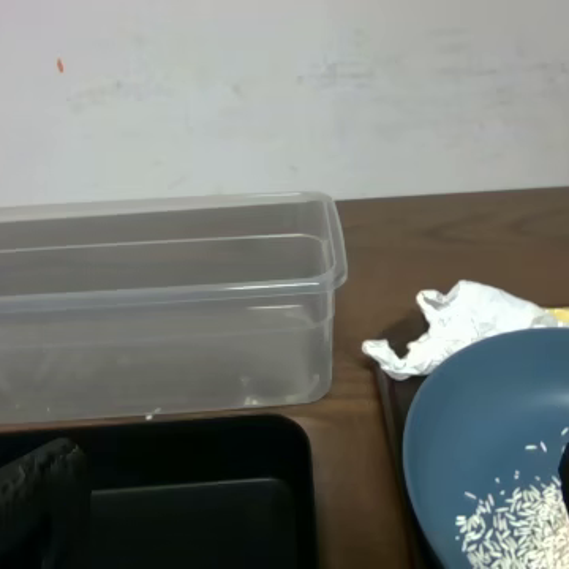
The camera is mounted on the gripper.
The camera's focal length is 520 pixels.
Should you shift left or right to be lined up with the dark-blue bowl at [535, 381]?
Right.
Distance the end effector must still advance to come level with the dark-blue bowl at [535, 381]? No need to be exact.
18 cm.
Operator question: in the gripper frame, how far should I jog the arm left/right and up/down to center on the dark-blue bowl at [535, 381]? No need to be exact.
Right by 13 cm and down by 12 cm.
